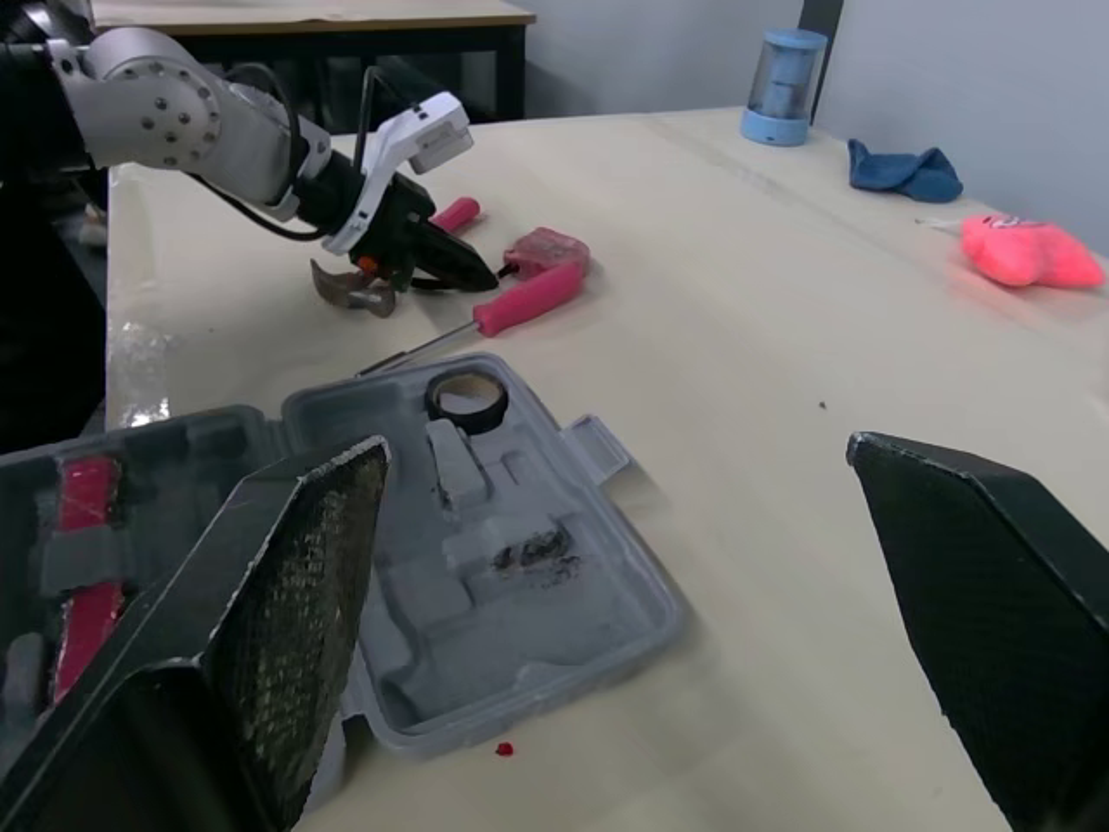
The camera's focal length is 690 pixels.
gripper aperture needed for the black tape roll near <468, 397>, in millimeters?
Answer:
43mm
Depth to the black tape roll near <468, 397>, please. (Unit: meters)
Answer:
0.368m
